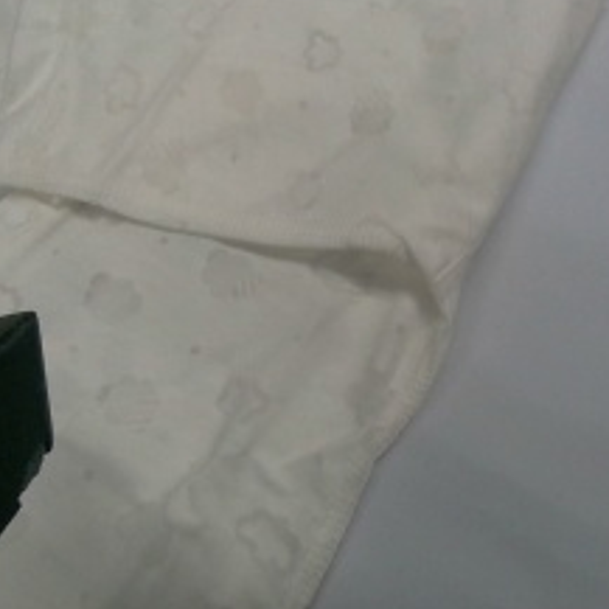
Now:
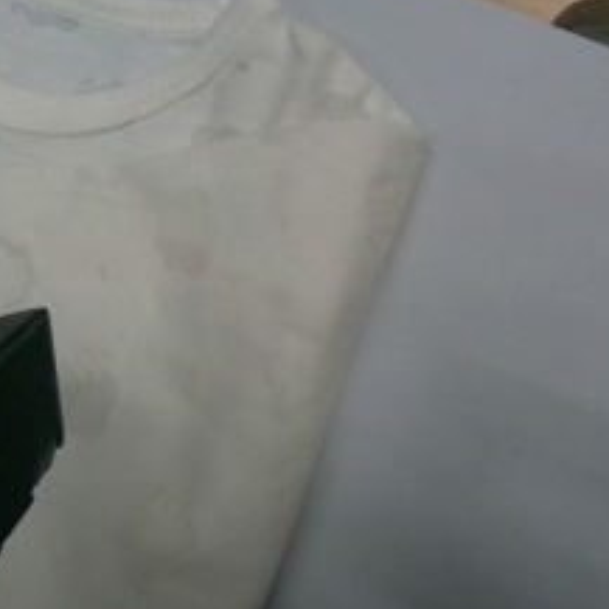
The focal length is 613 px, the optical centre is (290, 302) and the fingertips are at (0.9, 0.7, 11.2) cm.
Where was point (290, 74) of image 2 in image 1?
out of view
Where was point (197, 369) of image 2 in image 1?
[453, 96]
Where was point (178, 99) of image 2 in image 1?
out of view
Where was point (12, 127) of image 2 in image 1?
out of view
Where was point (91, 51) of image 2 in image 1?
out of view
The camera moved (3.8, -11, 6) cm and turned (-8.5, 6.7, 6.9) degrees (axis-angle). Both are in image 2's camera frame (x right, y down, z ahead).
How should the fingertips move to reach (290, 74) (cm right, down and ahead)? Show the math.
In image 1: out of view, so can't triangulate
Estimated depth: about 14.1 cm
Right of the camera = (x - centre x) * depth / focal length = (290 - 290) * 14.1 / 613 = 0.0 cm
Down from the camera = (y - centre y) * depth / focal length = (74 - 302) * 14.1 / 613 = -5.2 cm
Offset = (right, down, depth) - fingertips = (0.0, -5.2, 14.1) - (0.9, 0.7, 11.2) = (-0.9, -5.9, 2.9) cm
Between the fingers? no
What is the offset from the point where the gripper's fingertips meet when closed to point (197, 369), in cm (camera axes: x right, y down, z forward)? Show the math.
In image 1: (453, 96)
Lens distortion: small
With the camera's turn undone = (453, 96) rotated by (8.5, -6.7, -6.9) degrees = (354, -20)
Shift in y = -20 - 369 = -389 px
Pixels from centre = -20 - 302 = -322 px
Depth = (focal length * move down - pixels from centre * move ahead) / shift = (613 * (-11) - (-322) * 6) / (-389) = (-6743 - (-1932)) / (-389) = -4811 / (-389) = 12.4 cm
Right of the camera = (x - centre x) * depth / focal length = (197 - 290) * 12.4 / 613 = -1.9 cm
Down from the camera = (y - centre y) * depth / focal length = (369 - 302) * 12.4 / 613 = 1.4 cm
Offset = (right, down, depth) - fingertips = (-1.9, 1.4, 12.4) - (0.9, 0.7, 11.2) = (-2.8, 0.7, 1.2) cm
Between the fingers? maybe
